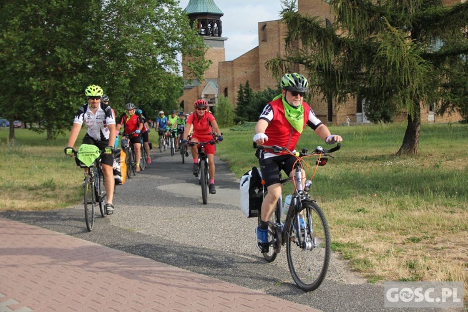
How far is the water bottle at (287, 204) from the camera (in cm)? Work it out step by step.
Edge pixels: (289, 194), (284, 215)
Real span ≈ 20.7 cm
Span in the image = √((289 - 284)² + (215 - 194)²) = 22 px
Focal length ≈ 620 px
Distance from the camera = focal length × real span / span in the image = 620 × 20.7 / 22 = 583.4 cm
